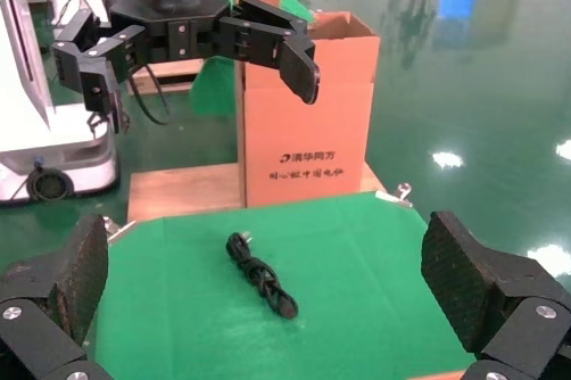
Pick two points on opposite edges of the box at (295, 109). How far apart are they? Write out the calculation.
Actual size ≈ 42.4 cm
Opposite edges: (242, 111), (369, 107)
Size in the image = √((369 - 242)² + (111 - 107)²) = 127 px
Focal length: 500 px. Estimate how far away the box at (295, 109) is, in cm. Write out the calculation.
Distance = focal length × actual size / size in the image = 500 × 42.4 / 127 = 166.9 cm
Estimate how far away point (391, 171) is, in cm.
244.9
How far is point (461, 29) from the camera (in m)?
4.14
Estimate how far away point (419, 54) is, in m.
3.74
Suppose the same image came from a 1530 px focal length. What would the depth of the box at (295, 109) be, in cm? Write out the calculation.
Distance = focal length × actual size / size in the image = 1530 × 42.4 / 127 = 510.8 cm
